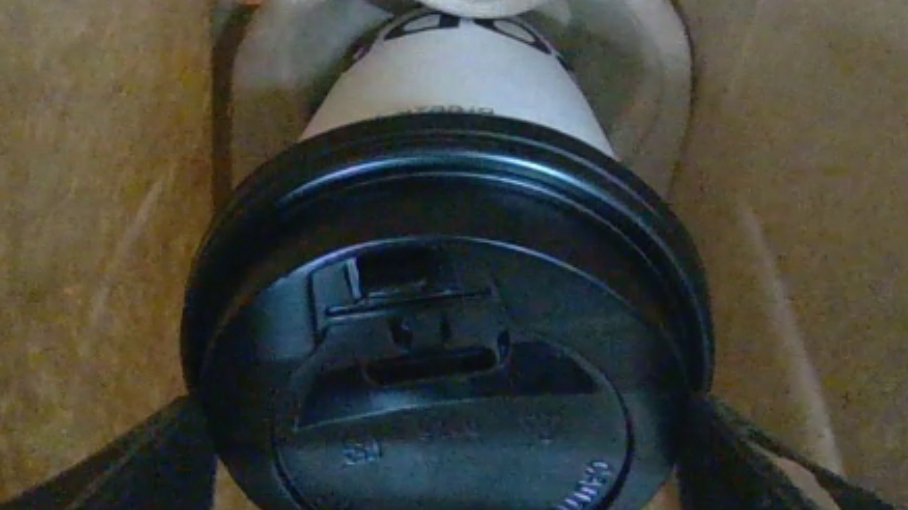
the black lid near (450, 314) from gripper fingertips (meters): 0.03
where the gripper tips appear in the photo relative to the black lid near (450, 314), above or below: below
